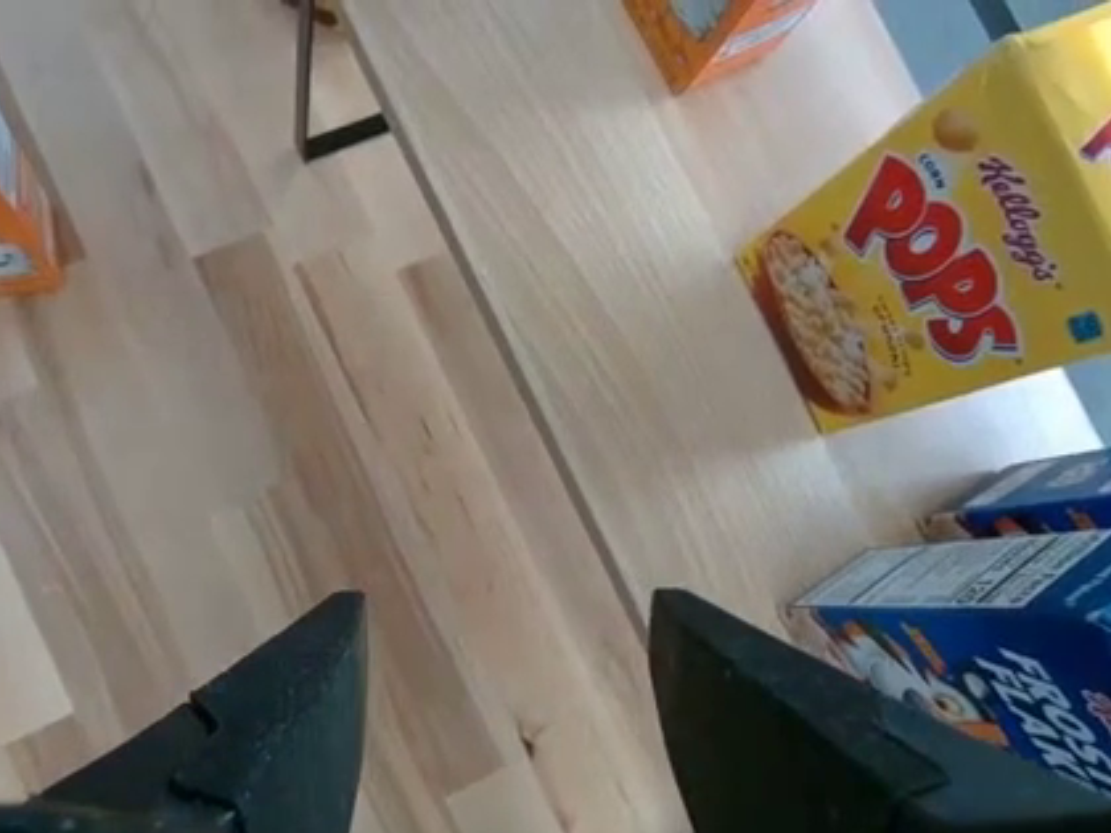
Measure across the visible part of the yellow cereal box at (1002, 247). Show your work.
Real size: about 7.2 cm
Edges: (930, 100), (1060, 364)
Size in the image = sqrt((1060 - 930)^2 + (364 - 100)^2) = 294 px
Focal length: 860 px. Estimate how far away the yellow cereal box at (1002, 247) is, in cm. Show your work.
Distance from the camera = focal length * real size / size in the image = 860 * 7.2 / 294 = 21.1 cm
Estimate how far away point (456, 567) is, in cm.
42.2
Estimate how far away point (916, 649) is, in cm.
23.2
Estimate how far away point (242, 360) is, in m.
0.42
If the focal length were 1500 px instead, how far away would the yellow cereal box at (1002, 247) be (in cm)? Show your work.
Distance from the camera = focal length * real size / size in the image = 1500 * 7.2 / 294 = 36.7 cm
